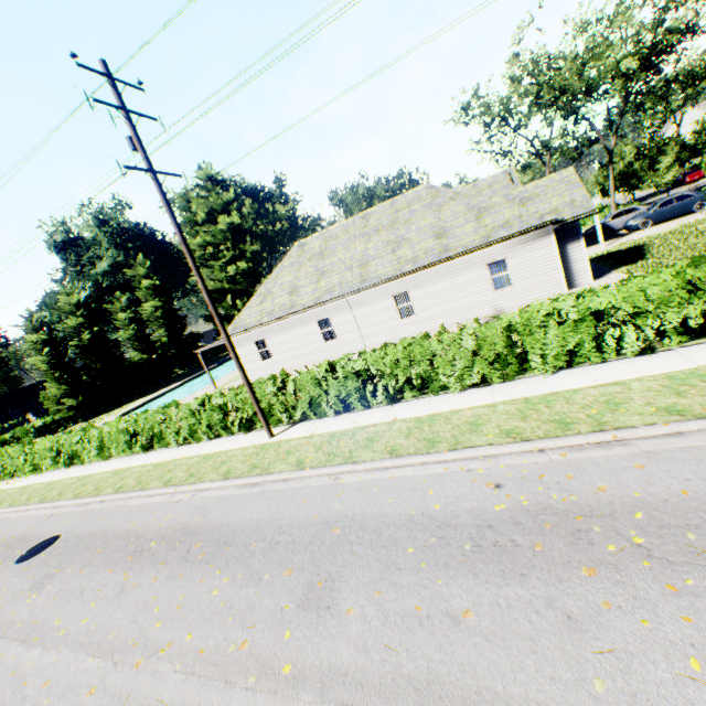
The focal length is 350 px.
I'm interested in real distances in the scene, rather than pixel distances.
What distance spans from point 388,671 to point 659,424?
5722 mm

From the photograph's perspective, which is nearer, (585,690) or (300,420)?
(585,690)

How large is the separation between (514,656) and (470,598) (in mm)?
785

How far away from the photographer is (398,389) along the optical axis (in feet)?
39.9

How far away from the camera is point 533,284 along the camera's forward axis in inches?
669

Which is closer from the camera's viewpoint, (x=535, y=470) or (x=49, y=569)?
(x=535, y=470)

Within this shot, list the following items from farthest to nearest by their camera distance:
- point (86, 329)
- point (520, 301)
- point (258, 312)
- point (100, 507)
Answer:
point (86, 329) → point (258, 312) → point (520, 301) → point (100, 507)

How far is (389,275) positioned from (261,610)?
16.2 metres

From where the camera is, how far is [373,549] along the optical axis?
18.9 ft

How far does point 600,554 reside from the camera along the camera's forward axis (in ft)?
14.3

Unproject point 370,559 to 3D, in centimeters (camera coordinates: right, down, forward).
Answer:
(27, 327, 559)

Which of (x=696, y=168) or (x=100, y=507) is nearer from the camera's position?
(x=100, y=507)

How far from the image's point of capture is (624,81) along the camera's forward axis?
29.2 meters

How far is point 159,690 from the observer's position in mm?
4754

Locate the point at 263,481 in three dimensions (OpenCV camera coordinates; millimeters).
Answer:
(-2410, 3444, 9461)

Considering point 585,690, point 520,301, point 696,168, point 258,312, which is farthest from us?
point 696,168

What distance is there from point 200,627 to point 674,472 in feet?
24.6

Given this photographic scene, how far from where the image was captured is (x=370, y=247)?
21188 mm

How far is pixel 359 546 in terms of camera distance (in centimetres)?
595

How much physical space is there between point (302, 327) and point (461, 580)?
60.8 feet

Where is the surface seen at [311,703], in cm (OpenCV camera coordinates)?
(-46, 391, 394)

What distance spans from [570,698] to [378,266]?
18503 millimetres

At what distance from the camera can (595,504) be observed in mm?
5070
